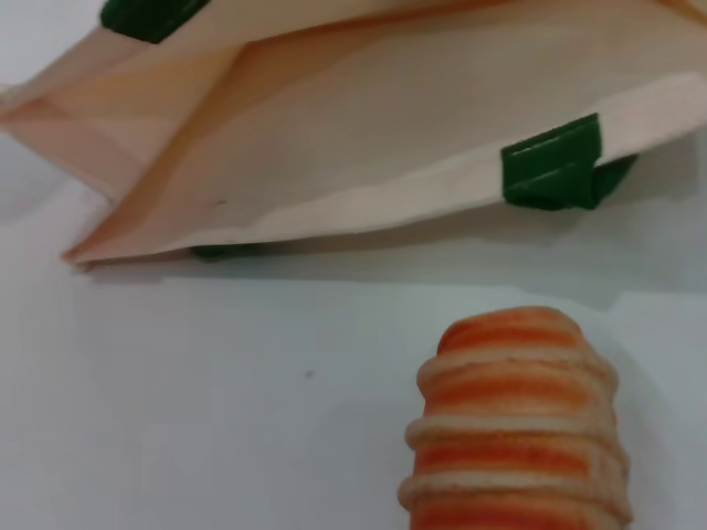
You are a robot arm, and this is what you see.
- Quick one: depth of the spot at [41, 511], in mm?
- 301mm
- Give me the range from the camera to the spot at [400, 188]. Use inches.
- 12.8in
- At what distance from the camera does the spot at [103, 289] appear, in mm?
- 349mm
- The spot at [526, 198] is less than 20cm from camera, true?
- Nope
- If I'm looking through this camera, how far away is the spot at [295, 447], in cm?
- 29.2cm
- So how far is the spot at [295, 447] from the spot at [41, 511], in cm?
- 11.9cm
